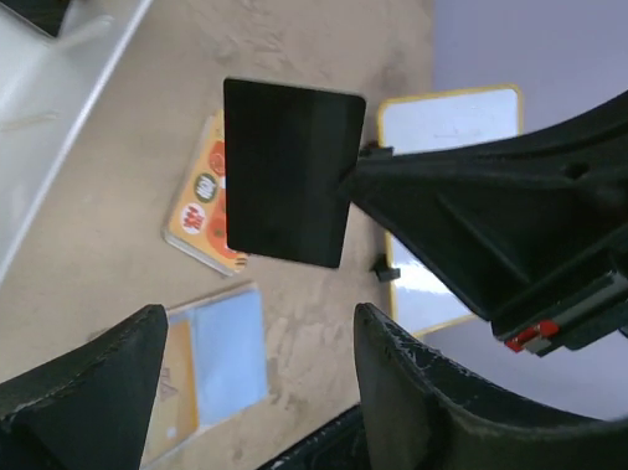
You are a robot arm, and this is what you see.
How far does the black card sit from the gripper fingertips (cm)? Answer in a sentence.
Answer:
From the fingertips, the distance to the black card comes to 6.8 cm.
